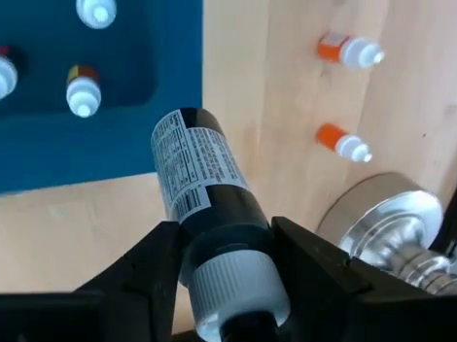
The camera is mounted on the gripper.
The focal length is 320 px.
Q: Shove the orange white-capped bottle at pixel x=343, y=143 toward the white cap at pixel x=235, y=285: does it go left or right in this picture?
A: left
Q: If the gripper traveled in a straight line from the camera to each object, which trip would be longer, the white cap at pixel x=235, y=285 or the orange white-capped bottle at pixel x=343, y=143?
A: the orange white-capped bottle
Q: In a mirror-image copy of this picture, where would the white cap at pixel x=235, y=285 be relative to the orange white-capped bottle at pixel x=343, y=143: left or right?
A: right
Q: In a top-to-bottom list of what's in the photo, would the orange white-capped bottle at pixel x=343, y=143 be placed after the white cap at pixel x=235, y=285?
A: no
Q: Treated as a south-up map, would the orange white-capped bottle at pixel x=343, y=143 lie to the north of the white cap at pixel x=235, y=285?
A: no
